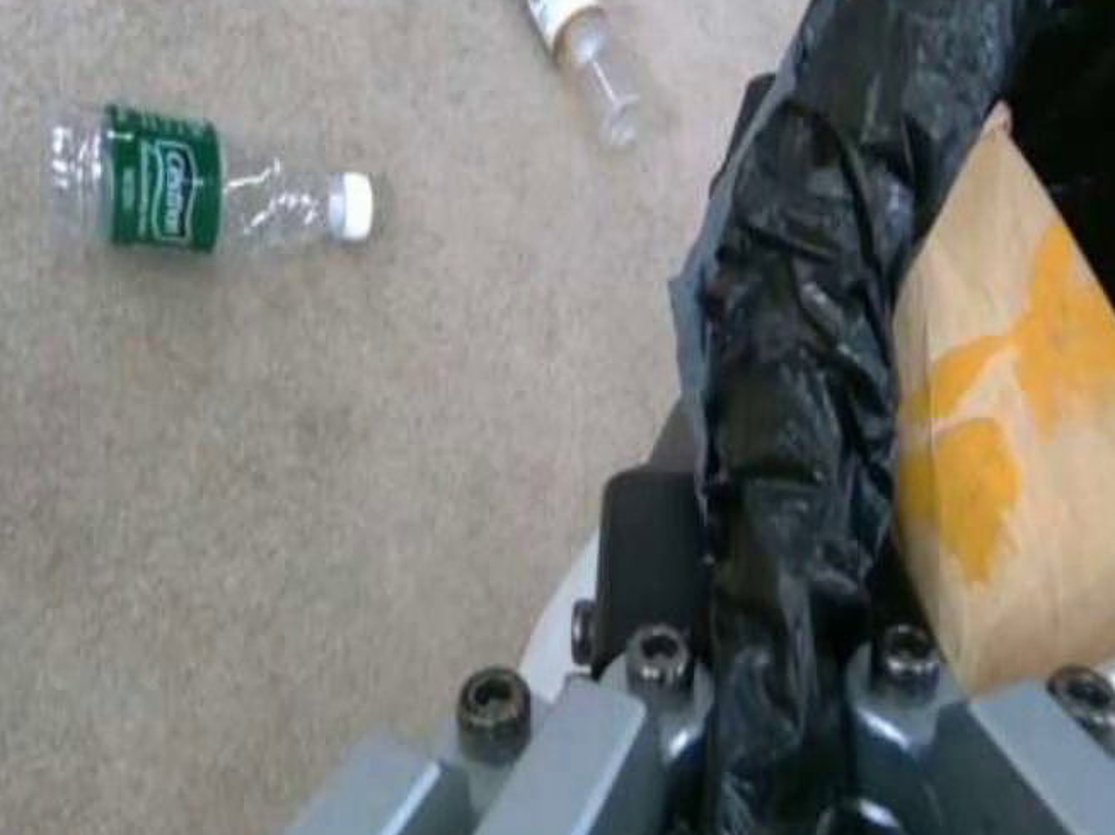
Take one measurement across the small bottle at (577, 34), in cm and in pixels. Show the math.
Actual span ≈ 5.5 cm
Edge pixels: (548, 49), (606, 20)
Span in the image = √((606 - 548)² + (49 - 20)²) = 65 px
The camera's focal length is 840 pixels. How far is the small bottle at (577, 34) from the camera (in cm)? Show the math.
Depth = focal length · actual span / span in the image = 840 · 5.5 / 65 = 71.1 cm
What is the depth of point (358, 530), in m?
0.501
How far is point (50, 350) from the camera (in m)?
0.454
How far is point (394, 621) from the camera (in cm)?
49.1
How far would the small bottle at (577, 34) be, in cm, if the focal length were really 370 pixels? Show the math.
Depth = focal length · actual span / span in the image = 370 · 5.5 / 65 = 31.3 cm
